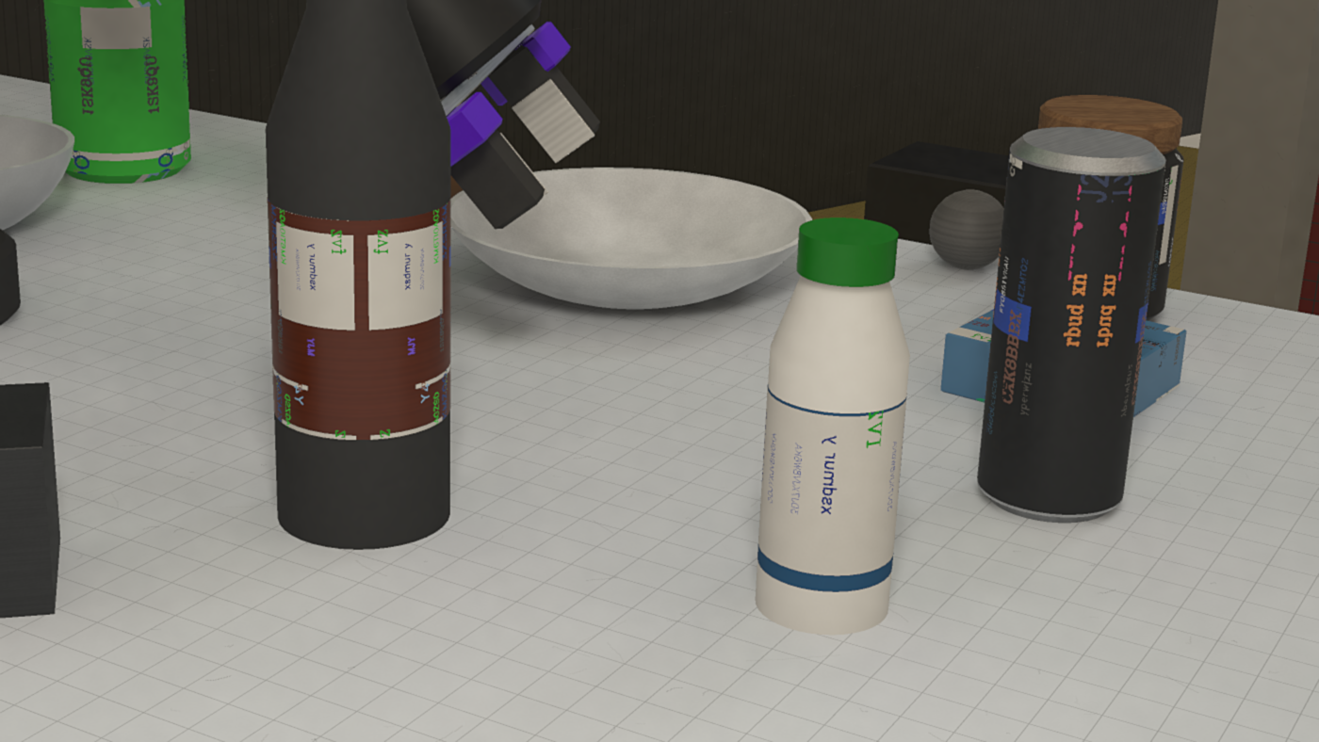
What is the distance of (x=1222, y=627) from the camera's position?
0.64 m

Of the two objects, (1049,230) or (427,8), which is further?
(427,8)

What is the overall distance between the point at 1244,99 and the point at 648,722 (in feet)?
5.92

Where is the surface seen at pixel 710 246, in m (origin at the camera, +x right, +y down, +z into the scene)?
(0.026, -0.062, 0.999)

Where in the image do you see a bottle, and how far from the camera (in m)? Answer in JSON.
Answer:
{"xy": [834, 434], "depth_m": 0.606}

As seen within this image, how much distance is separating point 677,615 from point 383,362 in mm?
126

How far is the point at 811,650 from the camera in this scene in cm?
62.0

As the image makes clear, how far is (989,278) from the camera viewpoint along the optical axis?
994 mm

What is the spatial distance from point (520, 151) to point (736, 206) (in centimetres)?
300.9

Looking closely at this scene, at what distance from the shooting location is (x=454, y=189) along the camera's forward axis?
1.07 meters

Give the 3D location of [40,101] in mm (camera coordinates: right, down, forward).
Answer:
(-395, -172, 1279)

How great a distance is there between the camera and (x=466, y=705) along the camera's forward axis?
1.902 feet

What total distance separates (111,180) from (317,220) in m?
0.50

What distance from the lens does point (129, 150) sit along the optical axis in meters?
1.09

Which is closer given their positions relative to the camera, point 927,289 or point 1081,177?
point 1081,177

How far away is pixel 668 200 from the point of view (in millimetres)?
1026

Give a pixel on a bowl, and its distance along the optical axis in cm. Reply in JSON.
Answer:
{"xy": [636, 236], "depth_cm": 101.4}

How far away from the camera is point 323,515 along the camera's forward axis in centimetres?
67.2
